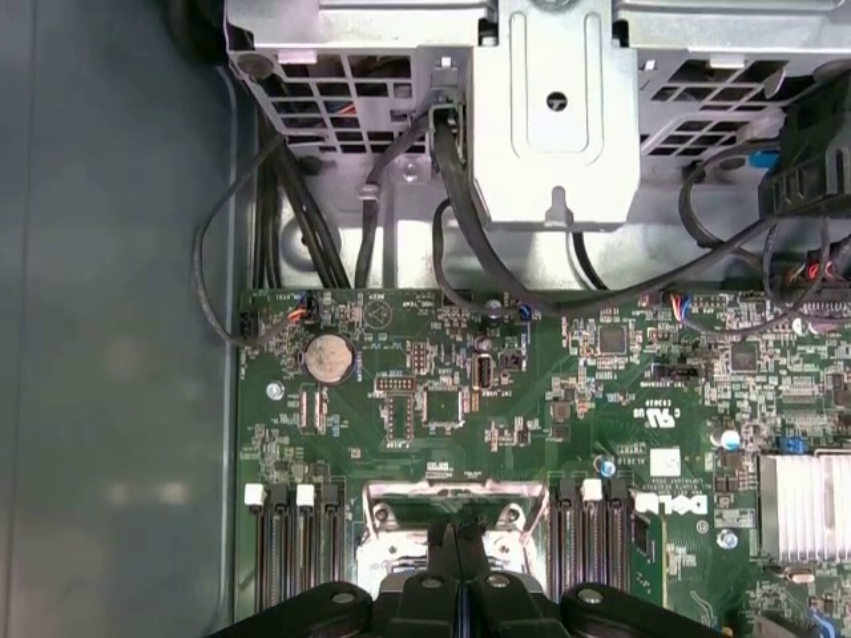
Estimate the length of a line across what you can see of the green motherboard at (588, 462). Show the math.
True span ≈ 23.3 cm
Opposite edges: (238, 454), (783, 467)
Span in pixels = √((783 - 238)² + (467 - 454)²) = 545 px
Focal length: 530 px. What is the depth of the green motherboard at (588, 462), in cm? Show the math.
Depth = focal length × true span / span in pixels = 530 × 23.3 / 545 = 22.7 cm
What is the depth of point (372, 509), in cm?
22.7
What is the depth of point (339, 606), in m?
0.098
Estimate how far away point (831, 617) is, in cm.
22.7
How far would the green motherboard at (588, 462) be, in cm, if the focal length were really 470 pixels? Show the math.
Depth = focal length × true span / span in pixels = 470 × 23.3 / 545 = 20.1 cm
